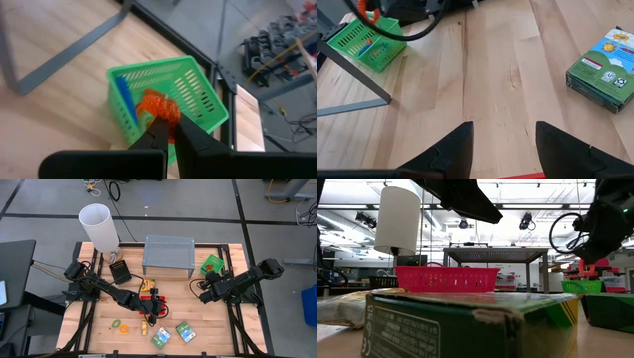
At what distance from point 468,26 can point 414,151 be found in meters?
0.265

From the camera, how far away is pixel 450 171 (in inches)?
2.49

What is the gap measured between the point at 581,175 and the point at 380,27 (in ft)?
1.667

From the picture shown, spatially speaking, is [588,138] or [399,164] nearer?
[588,138]

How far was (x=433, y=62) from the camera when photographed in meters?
0.397

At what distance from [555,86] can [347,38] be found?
0.471m

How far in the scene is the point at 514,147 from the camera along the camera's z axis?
9.61 inches

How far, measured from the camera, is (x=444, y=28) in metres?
0.451

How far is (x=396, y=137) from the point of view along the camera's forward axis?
318mm

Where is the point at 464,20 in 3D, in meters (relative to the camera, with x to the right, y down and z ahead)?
(-0.022, -0.146, 0.445)

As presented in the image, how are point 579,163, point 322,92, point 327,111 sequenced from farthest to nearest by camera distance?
point 322,92 → point 327,111 → point 579,163

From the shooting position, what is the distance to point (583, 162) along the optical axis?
61 millimetres

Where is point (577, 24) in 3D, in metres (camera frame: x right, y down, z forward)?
(0.169, -0.107, 0.329)

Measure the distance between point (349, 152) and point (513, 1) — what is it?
1.349 feet

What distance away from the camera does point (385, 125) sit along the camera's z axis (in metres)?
0.342

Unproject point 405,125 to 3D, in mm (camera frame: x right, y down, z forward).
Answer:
(-109, 56, 327)

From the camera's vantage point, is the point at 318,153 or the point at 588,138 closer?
the point at 588,138

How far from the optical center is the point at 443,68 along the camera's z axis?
37.8cm

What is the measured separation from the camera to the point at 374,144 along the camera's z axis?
325 millimetres

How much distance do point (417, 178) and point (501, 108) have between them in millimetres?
247

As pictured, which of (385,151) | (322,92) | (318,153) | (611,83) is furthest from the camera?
(322,92)

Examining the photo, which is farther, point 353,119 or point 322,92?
point 322,92

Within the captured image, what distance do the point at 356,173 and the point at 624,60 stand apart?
0.283 meters
